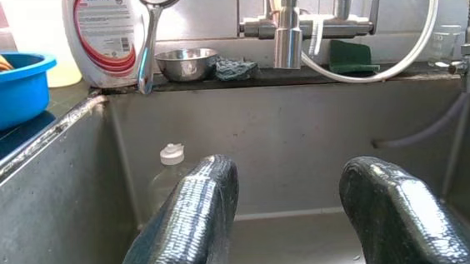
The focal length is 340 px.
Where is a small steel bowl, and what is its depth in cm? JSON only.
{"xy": [182, 64], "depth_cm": 43.2}
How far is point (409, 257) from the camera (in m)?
0.062
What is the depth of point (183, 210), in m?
0.064
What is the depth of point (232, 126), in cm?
47.2
